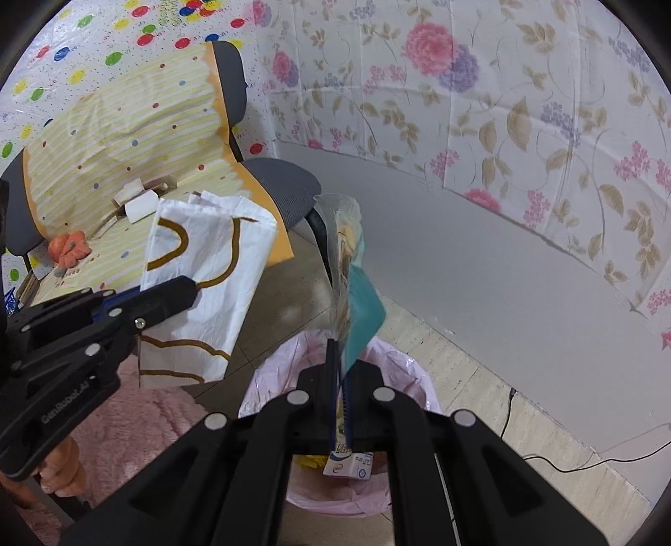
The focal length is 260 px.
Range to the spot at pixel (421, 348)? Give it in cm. Approx. 65.9 cm.
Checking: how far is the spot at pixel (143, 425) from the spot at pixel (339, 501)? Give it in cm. Approx. 22.7 cm.
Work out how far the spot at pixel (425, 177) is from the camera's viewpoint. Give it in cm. Approx. 46.2 cm.
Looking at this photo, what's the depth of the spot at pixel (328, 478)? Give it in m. Approx. 0.325 m.
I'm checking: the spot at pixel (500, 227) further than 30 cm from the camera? Yes.
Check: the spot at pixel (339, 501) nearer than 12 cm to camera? No.
